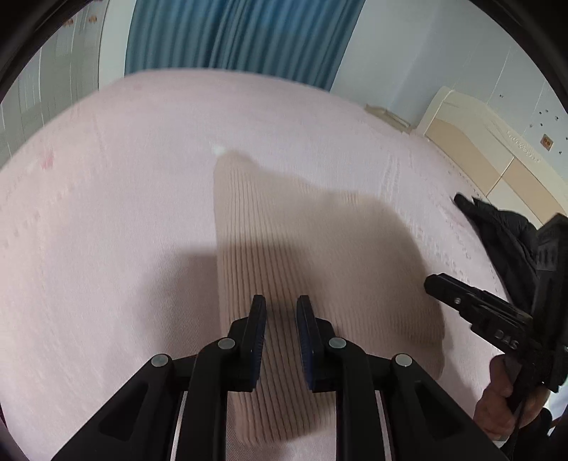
**Question:** Quick one: depth of the surface at (452, 245)?
**Answer:** 37.2 cm.

**Question:** Quick one: depth of the surface at (414, 157)?
**Answer:** 71.0 cm.

**Question:** Quick one: depth of the surface at (351, 89)?
**Answer:** 161.9 cm.

**Question:** Quick one: depth of the surface at (287, 132)?
**Answer:** 44.5 cm.

**Question:** Quick one: depth of the surface at (401, 111)?
**Answer:** 161.7 cm.

**Question:** Quick one: depth of the surface at (354, 167)?
**Answer:** 42.6 cm.

**Question:** In this picture, how far from the camera is the surface at (204, 213)?
**Answer:** 23.5 cm.

